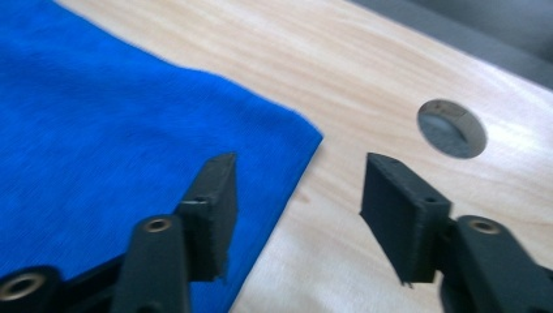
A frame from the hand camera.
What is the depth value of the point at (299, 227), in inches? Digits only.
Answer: 6.1
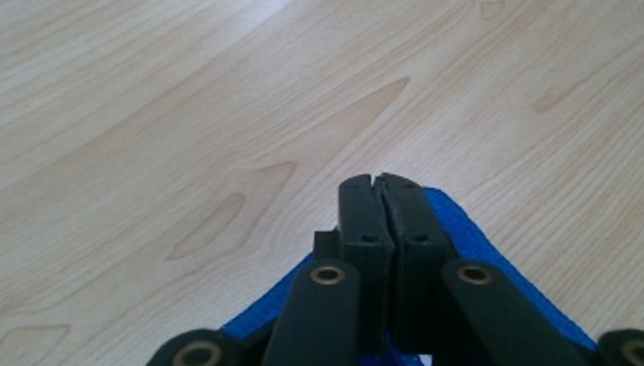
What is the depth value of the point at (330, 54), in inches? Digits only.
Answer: 8.0
